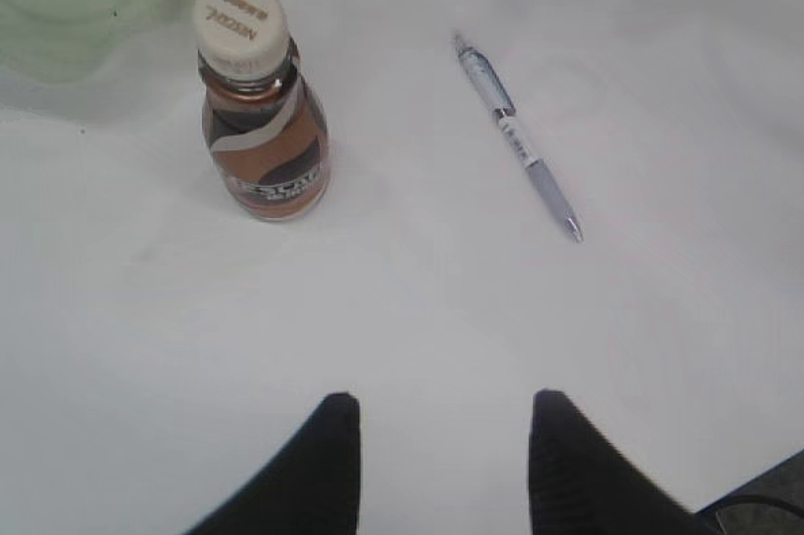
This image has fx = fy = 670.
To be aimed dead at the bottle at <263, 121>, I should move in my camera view up.
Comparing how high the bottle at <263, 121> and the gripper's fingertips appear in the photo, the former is higher.
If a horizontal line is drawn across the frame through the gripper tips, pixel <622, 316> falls above it.
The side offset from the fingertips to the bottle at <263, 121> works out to 75 millimetres left.
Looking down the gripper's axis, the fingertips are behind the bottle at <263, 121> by 179 millimetres.
